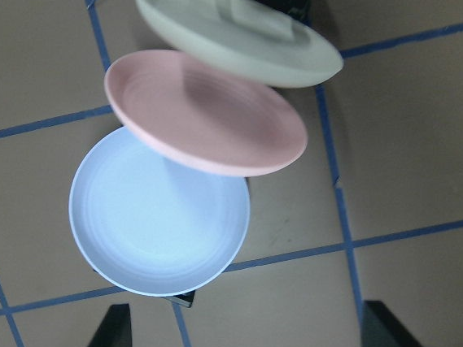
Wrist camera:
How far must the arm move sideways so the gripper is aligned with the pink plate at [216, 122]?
1.2 cm left

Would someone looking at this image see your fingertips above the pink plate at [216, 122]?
no

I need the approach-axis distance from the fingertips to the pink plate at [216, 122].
22.4 cm

